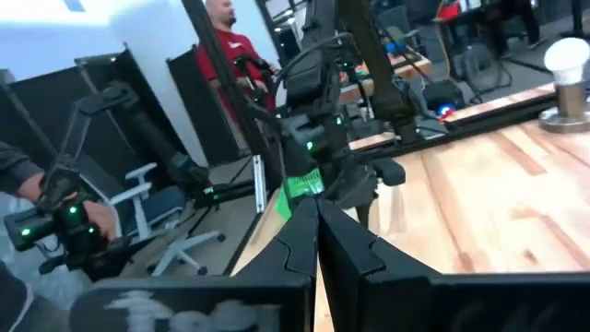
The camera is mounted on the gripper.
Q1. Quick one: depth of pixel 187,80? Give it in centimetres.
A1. Approximately 381.5 cm.

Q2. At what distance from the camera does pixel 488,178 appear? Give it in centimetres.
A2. Roughly 50.1 cm.

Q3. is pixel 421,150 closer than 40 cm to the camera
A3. No

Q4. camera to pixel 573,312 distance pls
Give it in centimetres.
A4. Close to 3.4 cm.

